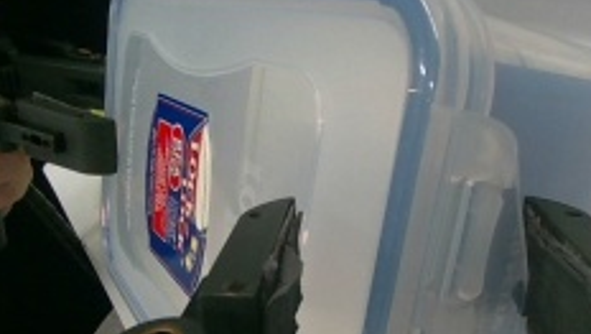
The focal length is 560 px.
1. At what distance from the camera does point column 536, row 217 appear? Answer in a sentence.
Point column 536, row 217 has a depth from the camera of 8.7 centimetres.
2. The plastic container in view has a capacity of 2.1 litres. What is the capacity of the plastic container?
The plastic container has a capacity of 2.1 litres.
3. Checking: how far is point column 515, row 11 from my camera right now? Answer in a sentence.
Measured from the camera, point column 515, row 11 is 24.8 centimetres away.
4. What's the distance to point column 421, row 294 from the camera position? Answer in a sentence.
In this image, the depth of point column 421, row 294 is roughly 8.4 centimetres.
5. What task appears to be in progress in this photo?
A gripper appears to be handling a clear plastic container.
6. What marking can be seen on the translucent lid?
A blue and red label with white lettering.
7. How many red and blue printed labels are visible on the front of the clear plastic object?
There is one such label.
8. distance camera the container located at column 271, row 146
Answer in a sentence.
Along the camera's viewing axis, the container located at column 271, row 146 is 14.5 centimetres out.
